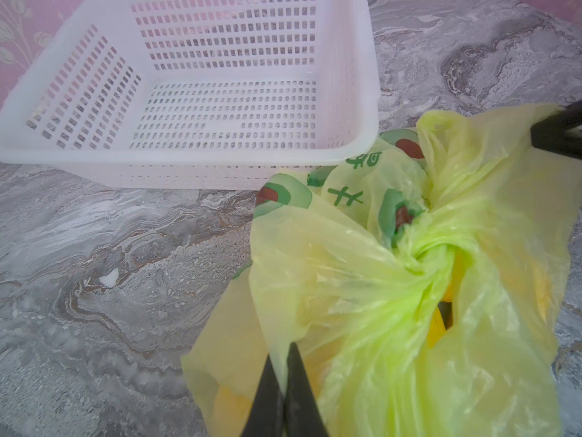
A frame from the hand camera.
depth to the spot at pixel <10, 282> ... 26.8 cm
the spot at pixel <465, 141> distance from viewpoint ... 16.2 cm
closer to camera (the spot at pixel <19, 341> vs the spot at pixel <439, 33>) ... the spot at pixel <19, 341>
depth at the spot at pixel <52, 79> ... 26.1 cm
